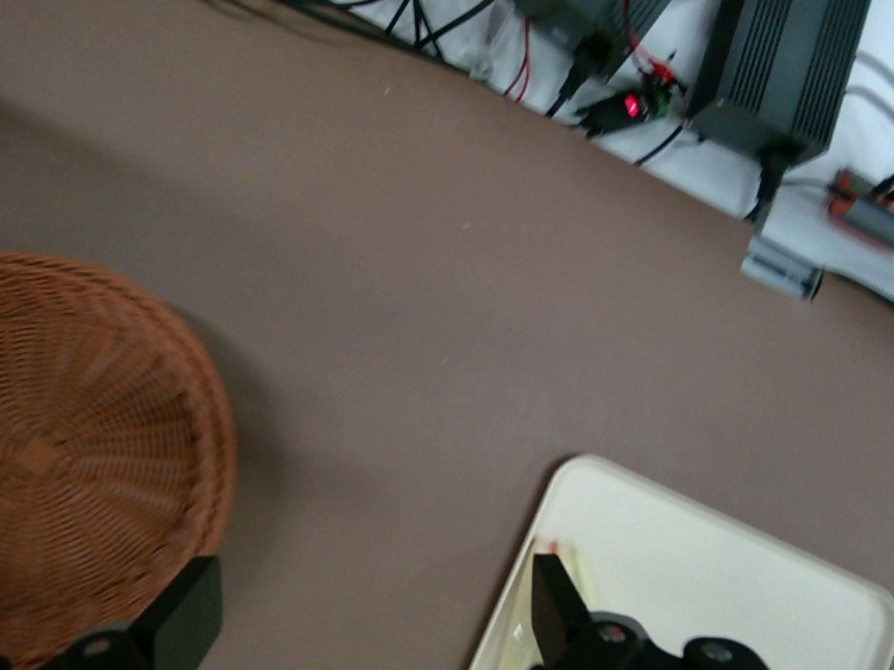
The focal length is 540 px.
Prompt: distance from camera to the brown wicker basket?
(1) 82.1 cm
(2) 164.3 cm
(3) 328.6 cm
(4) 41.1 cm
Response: (4) 41.1 cm

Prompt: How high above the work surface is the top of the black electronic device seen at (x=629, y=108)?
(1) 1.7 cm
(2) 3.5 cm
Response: (2) 3.5 cm

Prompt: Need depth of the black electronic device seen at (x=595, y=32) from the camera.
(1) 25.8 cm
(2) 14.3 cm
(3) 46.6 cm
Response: (3) 46.6 cm

